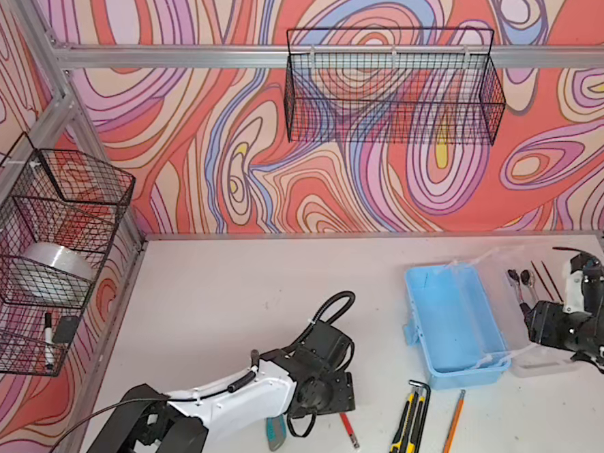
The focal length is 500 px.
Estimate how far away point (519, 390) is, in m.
0.979
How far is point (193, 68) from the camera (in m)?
0.960
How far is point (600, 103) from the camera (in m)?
1.031
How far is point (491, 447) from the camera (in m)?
0.904
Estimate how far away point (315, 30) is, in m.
0.910
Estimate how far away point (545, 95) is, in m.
1.020
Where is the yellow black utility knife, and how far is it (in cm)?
(403, 445), 88.7 cm
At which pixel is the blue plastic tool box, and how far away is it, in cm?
(457, 341), 104.1 cm
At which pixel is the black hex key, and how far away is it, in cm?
(426, 404), 94.7 cm
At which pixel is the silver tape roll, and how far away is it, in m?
(44, 258), 0.749 m
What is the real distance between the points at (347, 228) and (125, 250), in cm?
55.0
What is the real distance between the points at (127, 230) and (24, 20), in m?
0.487
